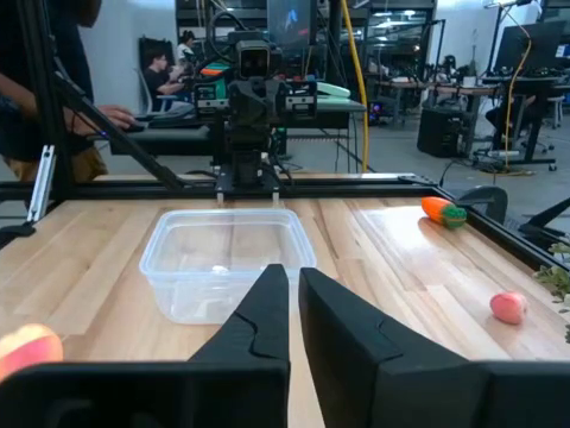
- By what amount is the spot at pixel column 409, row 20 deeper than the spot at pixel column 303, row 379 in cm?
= 477.8
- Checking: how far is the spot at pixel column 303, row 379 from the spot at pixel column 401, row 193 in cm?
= 55.4
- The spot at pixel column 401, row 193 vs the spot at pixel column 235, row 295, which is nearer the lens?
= spot at pixel column 235, row 295
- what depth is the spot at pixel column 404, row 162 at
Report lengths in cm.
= 501.2
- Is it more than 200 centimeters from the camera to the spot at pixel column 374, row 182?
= no
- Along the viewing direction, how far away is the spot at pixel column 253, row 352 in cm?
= 6.0
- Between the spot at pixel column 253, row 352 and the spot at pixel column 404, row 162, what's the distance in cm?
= 521.5
